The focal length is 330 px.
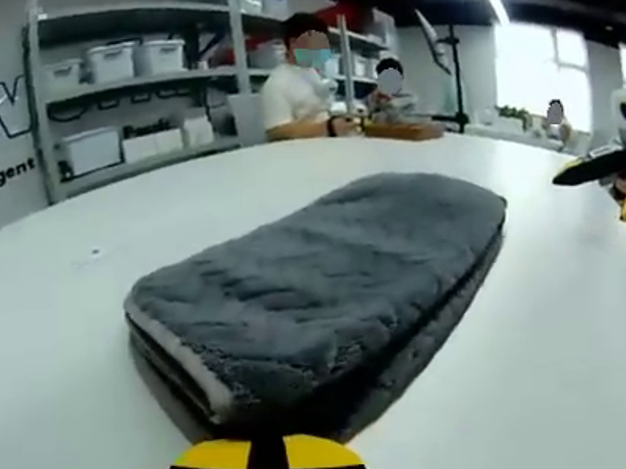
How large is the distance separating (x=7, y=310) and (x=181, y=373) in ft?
0.856

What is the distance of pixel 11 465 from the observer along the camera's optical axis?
80 mm

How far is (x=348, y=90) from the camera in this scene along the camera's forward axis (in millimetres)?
3539

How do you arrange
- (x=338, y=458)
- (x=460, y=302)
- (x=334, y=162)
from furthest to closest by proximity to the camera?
(x=334, y=162), (x=460, y=302), (x=338, y=458)

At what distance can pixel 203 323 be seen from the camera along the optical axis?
140 mm

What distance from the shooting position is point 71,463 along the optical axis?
0.305 ft

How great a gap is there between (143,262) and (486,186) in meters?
0.533

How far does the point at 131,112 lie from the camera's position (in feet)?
7.622

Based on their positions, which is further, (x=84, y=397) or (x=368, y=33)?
(x=368, y=33)

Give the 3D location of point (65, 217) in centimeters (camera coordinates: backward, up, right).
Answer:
(-54.6, 5.5, -49.9)

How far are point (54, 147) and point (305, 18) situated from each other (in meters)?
1.783

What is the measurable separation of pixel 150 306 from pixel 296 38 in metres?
1.585

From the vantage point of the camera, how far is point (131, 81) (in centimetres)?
170.4

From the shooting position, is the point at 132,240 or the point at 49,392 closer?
the point at 49,392

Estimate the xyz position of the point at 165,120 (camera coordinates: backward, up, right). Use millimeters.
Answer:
(-2588, 1038, -1226)

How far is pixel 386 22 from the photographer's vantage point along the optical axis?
14.672 feet

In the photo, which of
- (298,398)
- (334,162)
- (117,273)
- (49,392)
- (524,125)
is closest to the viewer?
(298,398)

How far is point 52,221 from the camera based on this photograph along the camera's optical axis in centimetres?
55.0

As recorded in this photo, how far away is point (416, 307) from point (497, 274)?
129 mm

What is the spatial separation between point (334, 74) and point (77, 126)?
104.42 inches

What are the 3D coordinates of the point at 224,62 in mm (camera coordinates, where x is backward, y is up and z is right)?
(-2847, 1700, -780)

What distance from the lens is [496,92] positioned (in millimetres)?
4522

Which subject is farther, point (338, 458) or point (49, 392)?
point (49, 392)
